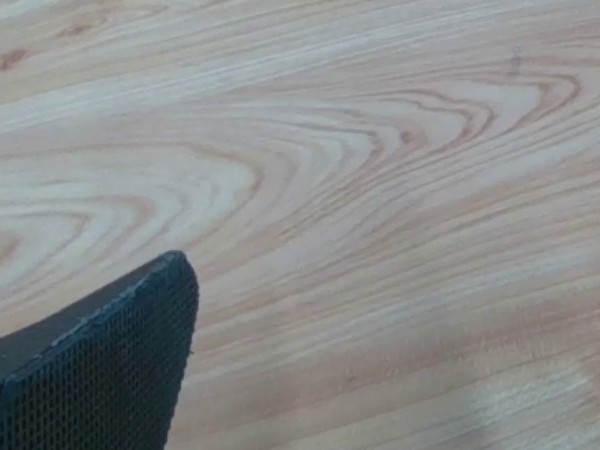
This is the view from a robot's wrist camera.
Operator: Is the surface at (x=446, y=386) nearer than 0.3 metres to the camera or not?
[A] No [B] Yes
Robot: B
Operator: Is the surface at (x=289, y=157) nearer than 0.3 metres to the camera or not?
[A] Yes [B] No
Robot: A
Operator: Is the surface at (x=278, y=144) nearer than 0.57 metres to the camera or not?
[A] Yes [B] No
Robot: A
Operator: Is the surface at (x=195, y=369) nearer than 0.1 metres to the camera or not?
[A] No [B] Yes
Robot: A
Operator: Is the surface at (x=170, y=365) nearer than 0.089 metres to the camera or not?
[A] No [B] Yes
Robot: A
